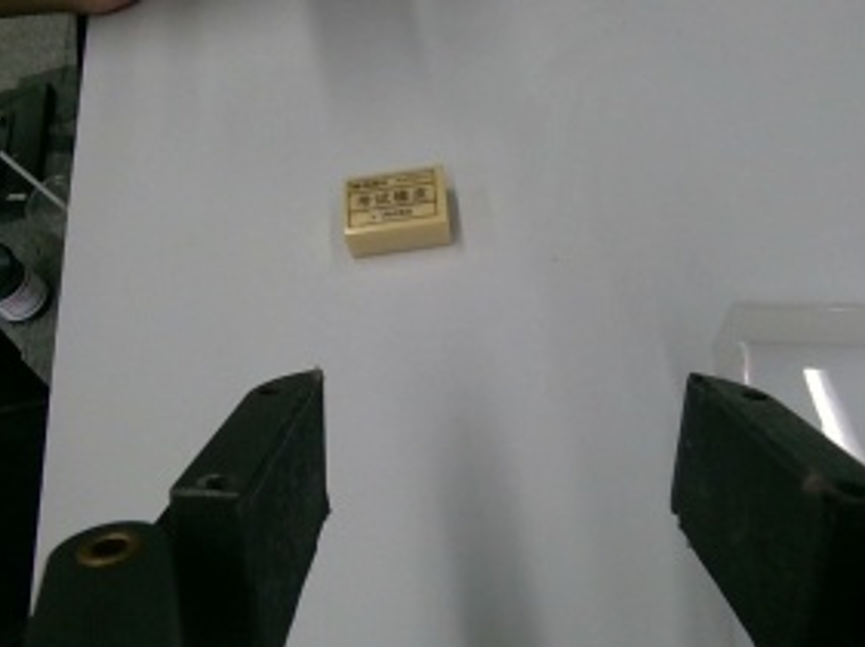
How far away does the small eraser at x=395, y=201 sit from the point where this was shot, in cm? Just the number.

20.5

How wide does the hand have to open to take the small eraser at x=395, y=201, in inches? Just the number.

1.2

